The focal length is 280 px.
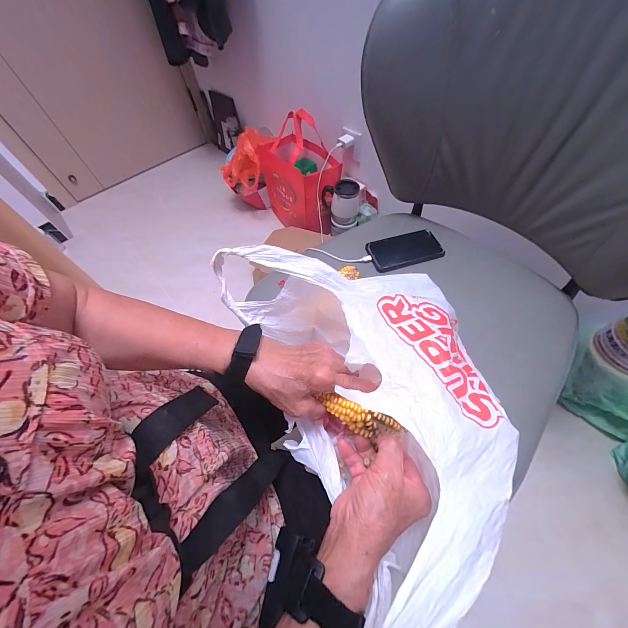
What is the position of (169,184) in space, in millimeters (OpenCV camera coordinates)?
(-803, -722, 1569)

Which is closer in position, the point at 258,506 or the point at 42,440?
the point at 42,440

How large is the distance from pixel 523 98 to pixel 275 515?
0.637 m

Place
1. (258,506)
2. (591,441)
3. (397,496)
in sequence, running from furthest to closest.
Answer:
(591,441), (258,506), (397,496)

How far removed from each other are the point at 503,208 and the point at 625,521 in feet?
2.468

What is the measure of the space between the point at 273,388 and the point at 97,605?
0.169 meters

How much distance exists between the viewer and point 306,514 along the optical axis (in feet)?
1.122

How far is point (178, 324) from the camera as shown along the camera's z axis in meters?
0.288

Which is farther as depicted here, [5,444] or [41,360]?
[41,360]

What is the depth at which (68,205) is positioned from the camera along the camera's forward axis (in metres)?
1.471

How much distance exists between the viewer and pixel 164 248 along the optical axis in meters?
1.291

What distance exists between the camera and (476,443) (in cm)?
22.3

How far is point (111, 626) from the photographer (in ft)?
0.413

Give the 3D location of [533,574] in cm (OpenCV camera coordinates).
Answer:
(46.0, 54.7, 59.2)

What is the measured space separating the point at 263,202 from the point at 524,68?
41.91 inches

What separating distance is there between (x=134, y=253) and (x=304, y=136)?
34.95 inches

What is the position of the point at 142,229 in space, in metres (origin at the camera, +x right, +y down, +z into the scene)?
(-0.857, -0.420, 1.408)

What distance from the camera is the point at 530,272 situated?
501 mm

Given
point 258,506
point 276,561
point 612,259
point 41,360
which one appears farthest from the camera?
point 612,259

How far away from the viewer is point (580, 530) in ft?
2.070

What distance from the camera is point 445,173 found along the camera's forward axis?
508mm

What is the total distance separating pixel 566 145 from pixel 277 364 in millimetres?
485

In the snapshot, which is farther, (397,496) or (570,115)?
(570,115)
